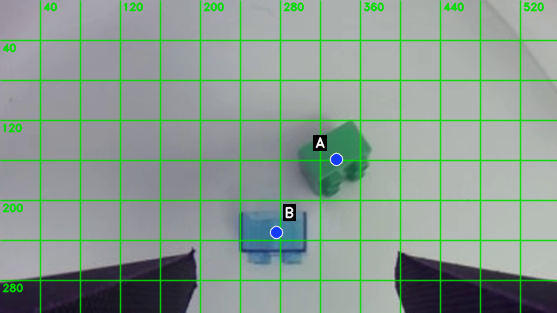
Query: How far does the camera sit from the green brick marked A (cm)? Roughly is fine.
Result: 18
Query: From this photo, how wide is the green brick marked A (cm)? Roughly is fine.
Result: 4
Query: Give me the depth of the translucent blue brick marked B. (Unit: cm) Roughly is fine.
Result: 17
